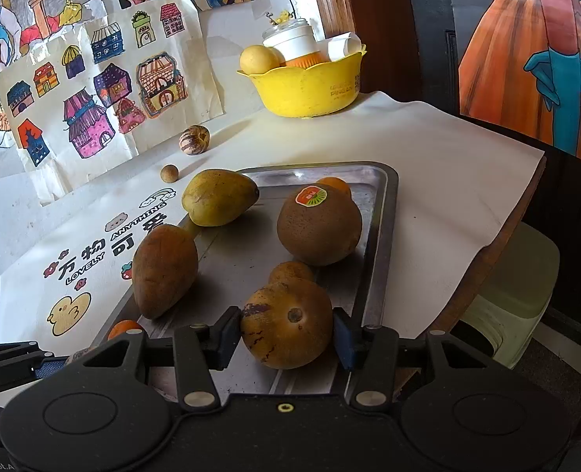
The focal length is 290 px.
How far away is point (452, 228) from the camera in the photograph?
0.20 meters

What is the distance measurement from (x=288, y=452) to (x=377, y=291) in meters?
0.13

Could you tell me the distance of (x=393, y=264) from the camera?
0.20 meters

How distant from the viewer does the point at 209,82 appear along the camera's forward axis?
0.46 meters

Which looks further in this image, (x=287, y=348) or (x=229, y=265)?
(x=229, y=265)

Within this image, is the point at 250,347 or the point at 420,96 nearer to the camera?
the point at 250,347

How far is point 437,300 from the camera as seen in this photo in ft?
0.55

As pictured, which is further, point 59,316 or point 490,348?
point 490,348

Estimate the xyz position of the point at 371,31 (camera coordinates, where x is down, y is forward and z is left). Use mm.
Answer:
(-391, 445, -156)

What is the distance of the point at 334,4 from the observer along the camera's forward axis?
1.307ft

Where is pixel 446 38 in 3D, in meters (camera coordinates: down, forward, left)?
(-0.435, 0.464, -0.342)

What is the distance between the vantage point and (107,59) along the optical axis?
0.33 metres

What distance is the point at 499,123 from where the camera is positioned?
1.639ft

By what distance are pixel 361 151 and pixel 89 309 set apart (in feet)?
1.14

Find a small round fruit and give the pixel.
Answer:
(291, 272)

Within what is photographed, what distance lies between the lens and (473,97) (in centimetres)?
51.3

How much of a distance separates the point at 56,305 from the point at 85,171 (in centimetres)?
24.0

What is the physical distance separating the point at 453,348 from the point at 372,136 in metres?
0.33
